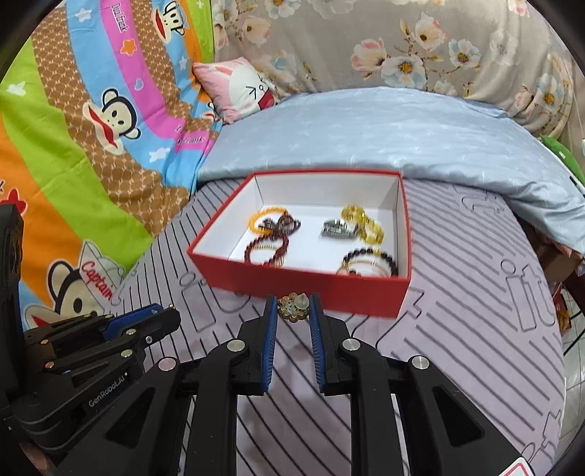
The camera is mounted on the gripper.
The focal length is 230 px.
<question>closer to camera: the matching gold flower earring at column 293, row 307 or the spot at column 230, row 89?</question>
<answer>the matching gold flower earring at column 293, row 307</answer>
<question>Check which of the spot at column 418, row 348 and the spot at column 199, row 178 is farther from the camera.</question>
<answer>the spot at column 199, row 178</answer>
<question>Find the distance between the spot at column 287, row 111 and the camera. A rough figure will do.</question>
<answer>roughly 0.78 m</answer>
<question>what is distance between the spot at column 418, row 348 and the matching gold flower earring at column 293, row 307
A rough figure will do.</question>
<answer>roughly 0.14 m</answer>
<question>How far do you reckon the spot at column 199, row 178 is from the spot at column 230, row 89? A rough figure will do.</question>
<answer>roughly 0.57 m</answer>
